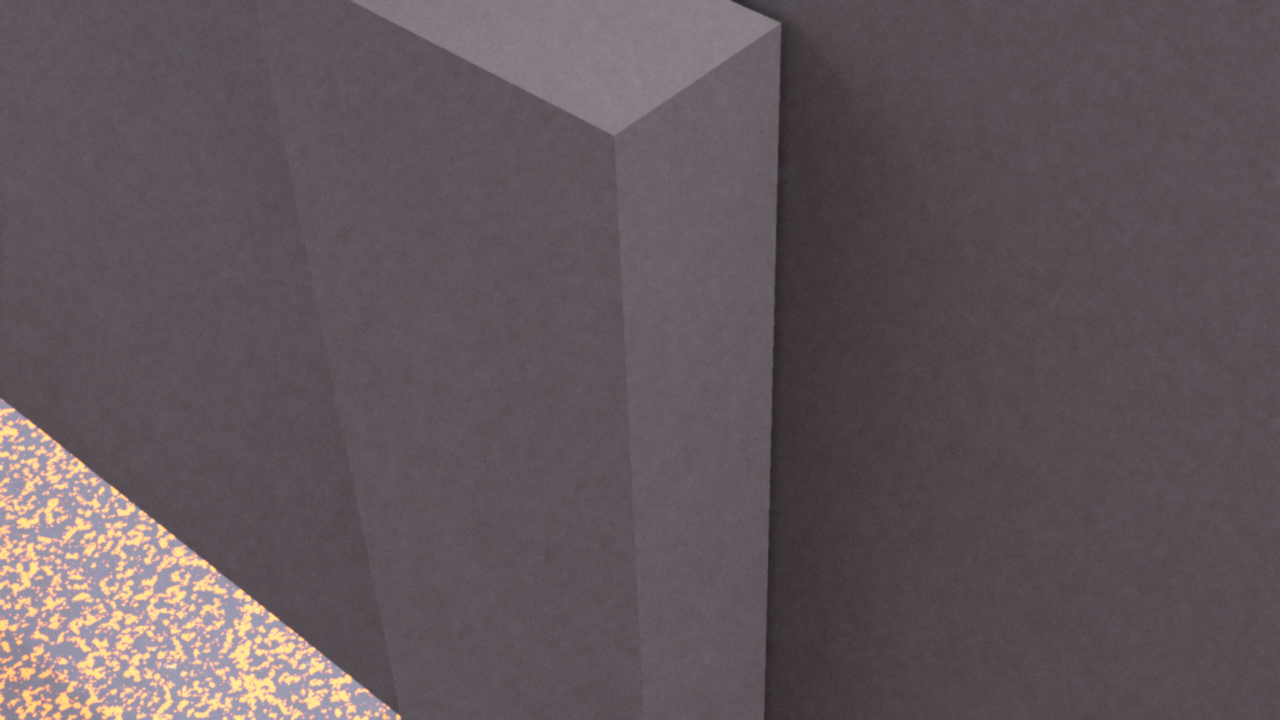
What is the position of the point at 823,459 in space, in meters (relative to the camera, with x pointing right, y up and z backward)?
(0.022, -0.012, -0.223)

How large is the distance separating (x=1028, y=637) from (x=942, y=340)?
41mm

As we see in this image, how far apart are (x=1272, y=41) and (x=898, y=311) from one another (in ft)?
0.193

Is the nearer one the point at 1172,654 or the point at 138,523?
the point at 1172,654

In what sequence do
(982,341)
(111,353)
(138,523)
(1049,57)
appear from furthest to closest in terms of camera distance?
(138,523) → (111,353) → (982,341) → (1049,57)

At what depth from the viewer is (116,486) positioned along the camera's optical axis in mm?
421

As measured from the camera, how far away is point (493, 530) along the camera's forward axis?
235 millimetres

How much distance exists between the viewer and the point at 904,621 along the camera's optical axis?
0.229 meters

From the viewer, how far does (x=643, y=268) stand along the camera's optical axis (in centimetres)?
18.5

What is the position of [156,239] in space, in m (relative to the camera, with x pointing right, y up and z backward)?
(-0.087, 0.022, -0.328)

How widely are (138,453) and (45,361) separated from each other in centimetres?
3.3

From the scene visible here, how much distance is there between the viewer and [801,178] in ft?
0.648

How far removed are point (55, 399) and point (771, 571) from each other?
0.758 ft

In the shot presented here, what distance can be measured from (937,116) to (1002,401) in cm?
3.4

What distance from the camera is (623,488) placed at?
8.10 inches

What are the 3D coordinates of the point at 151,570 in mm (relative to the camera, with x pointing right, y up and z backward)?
(-135, -58, -503)

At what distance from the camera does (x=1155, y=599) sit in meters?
0.195

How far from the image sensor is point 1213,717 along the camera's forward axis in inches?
7.81

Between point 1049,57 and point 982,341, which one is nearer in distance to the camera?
point 1049,57

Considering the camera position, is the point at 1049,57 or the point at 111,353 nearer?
the point at 1049,57

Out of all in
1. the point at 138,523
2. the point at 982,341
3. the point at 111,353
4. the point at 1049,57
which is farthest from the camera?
the point at 138,523

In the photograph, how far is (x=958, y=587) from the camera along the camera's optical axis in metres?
0.218

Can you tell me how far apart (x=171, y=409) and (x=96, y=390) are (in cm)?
3.4
